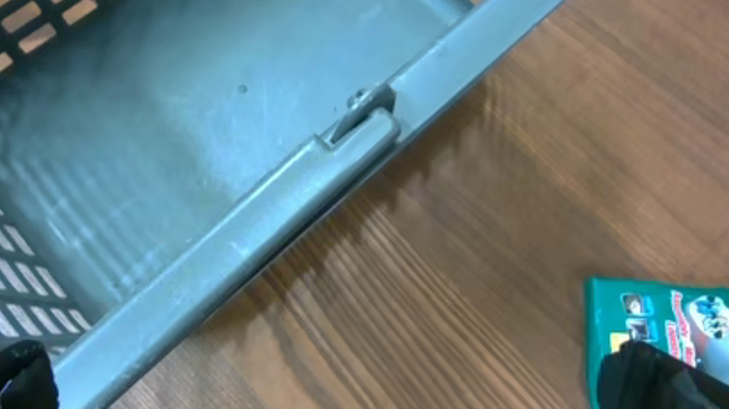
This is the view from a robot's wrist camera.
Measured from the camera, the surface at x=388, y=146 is 6.8 in away.
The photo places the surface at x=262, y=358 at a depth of 15.9 in.
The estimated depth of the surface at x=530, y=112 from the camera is 19.0 in.
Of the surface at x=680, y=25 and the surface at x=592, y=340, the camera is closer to the surface at x=592, y=340.
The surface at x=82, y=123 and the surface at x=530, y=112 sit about 14.1 in from each other.
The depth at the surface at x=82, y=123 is 16.9 in.
